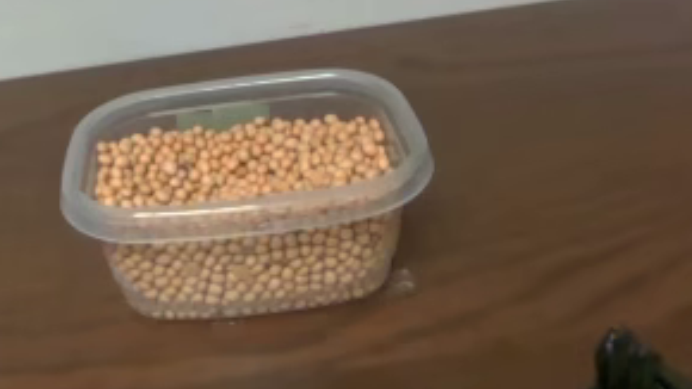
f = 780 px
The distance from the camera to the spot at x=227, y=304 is 341 millimetres.
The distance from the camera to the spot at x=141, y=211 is 299 millimetres.
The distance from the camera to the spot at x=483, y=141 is 478 millimetres.
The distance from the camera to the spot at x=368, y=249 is 336 millimetres.
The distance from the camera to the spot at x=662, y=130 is 484 millimetres.
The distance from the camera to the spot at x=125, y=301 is 365 millimetres.
